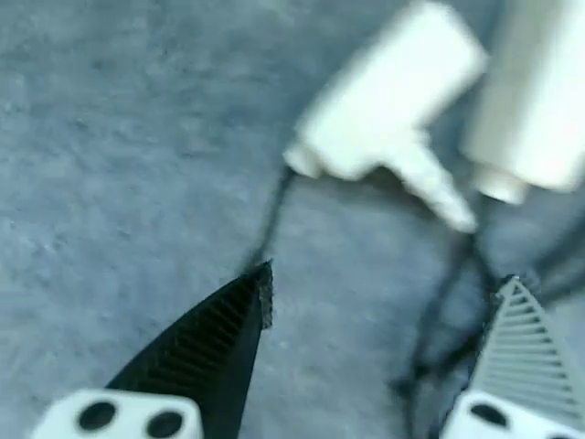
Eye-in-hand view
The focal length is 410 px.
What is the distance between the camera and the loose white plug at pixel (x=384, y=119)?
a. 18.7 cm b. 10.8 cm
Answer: b
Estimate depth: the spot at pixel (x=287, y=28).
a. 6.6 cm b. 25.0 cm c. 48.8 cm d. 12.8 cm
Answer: d
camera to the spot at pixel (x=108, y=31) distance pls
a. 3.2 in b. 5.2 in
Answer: b
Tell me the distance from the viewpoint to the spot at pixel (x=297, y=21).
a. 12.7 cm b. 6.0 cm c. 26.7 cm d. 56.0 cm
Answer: a
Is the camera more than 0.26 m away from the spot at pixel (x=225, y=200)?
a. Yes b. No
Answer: b
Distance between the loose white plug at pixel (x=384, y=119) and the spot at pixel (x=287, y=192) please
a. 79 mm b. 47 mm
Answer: b
